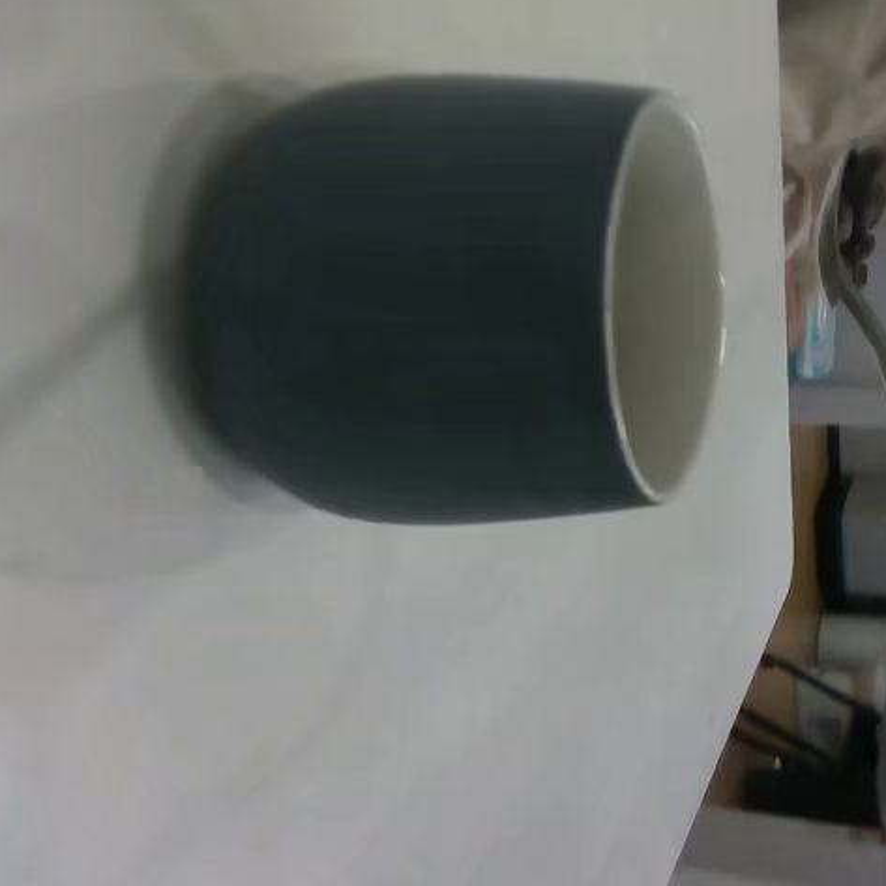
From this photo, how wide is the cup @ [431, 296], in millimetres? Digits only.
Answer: 113
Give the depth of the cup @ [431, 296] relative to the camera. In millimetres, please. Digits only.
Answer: 194
